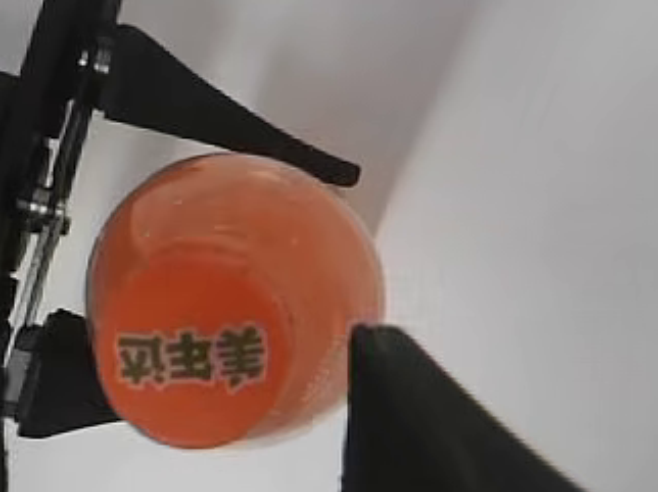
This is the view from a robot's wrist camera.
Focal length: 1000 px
Laterally, the bottle at pixel (x=233, y=276) lies away from the gripper tips by 0.9 cm right.
Looking down the gripper's axis, the fingertips are behind the bottle at pixel (x=233, y=276) by 3.0 cm.
